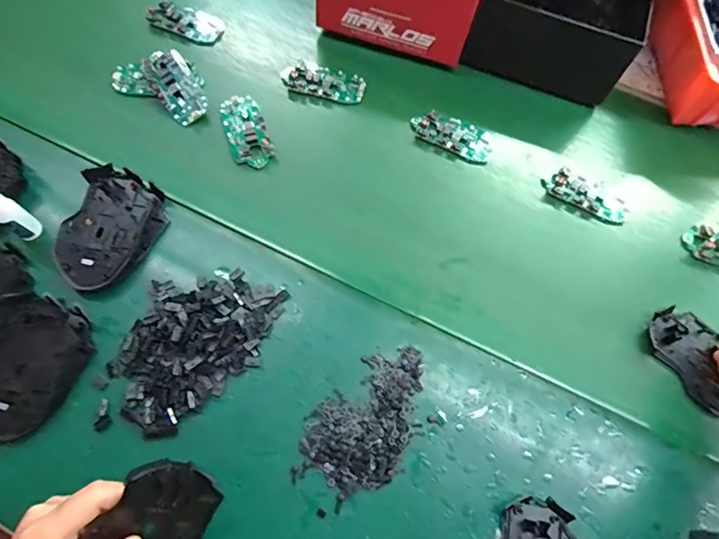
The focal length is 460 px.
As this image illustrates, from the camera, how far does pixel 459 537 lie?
0.36 meters

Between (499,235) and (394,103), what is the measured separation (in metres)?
0.20

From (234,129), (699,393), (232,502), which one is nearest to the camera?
(232,502)

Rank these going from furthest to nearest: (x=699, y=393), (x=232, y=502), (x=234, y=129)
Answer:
1. (x=234, y=129)
2. (x=699, y=393)
3. (x=232, y=502)

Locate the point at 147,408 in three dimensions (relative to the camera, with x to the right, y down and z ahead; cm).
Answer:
(-17.9, 11.7, 38.5)

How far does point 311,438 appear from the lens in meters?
0.39

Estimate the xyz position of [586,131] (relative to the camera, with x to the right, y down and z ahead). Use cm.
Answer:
(28.2, -17.2, 56.5)

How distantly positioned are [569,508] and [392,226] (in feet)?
0.98

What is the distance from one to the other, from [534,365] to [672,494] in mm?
149

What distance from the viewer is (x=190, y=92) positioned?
51.3 centimetres

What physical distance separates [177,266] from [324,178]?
0.585 feet

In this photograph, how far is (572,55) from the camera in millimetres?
622

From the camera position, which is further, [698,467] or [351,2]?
[351,2]

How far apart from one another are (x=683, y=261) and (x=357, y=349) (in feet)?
1.19

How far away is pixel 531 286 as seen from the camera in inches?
18.33

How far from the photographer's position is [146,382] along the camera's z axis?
1.284ft

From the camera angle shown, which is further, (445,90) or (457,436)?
(445,90)

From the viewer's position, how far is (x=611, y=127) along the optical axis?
569mm

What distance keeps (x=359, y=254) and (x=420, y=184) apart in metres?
0.11

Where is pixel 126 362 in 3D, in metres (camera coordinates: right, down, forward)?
(-0.204, 0.081, 0.398)

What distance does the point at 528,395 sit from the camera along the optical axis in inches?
16.31

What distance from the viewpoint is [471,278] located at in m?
0.46
